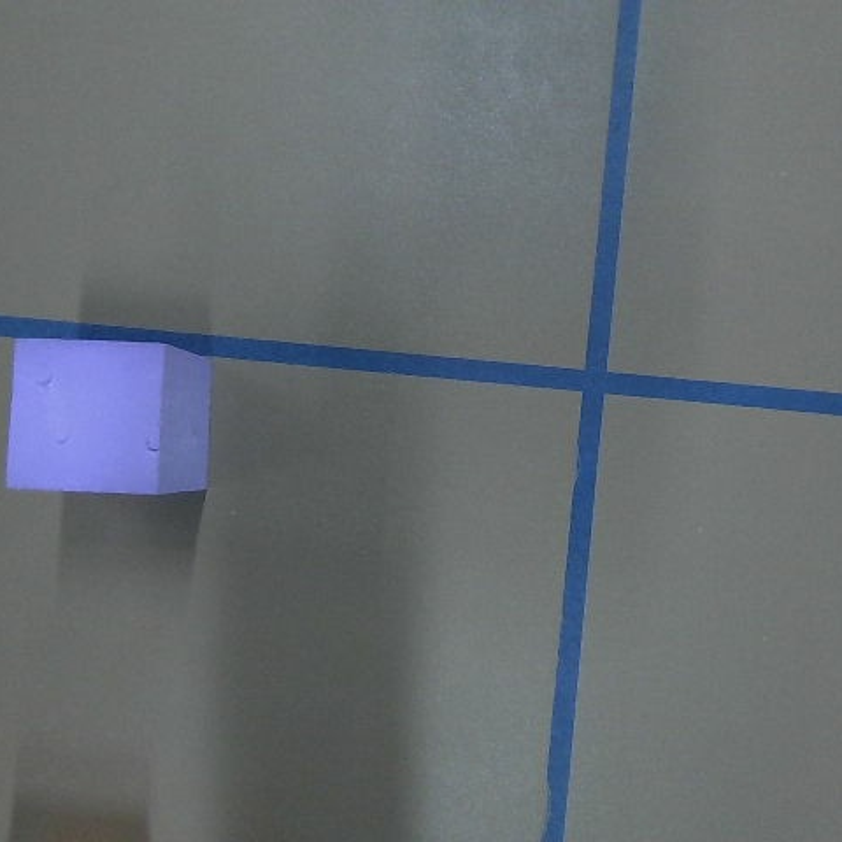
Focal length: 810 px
Query: I'm about to grab the purple block. How wide is it, in centimetres? Return JSON.
Result: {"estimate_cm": 8.0}
